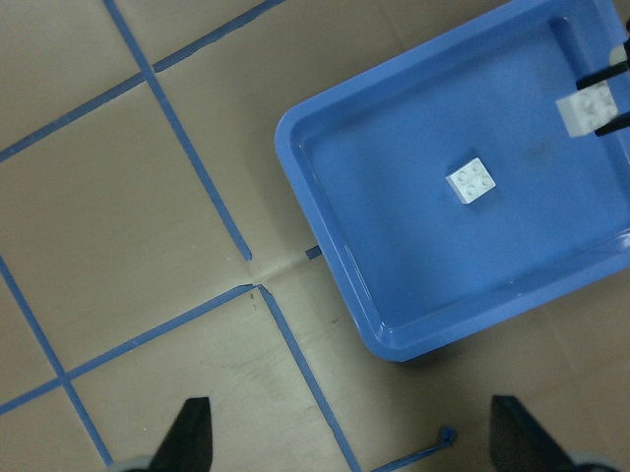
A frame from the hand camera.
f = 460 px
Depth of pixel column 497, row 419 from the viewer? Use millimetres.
About 138 millimetres.
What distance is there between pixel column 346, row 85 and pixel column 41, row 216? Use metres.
About 0.345 metres.
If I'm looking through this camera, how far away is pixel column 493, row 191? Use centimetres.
About 45.6 centimetres.
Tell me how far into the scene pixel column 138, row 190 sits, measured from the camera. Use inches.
About 18.7 inches.
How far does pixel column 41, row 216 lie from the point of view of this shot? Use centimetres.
About 48.2 centimetres.
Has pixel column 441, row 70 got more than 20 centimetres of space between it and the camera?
Yes.
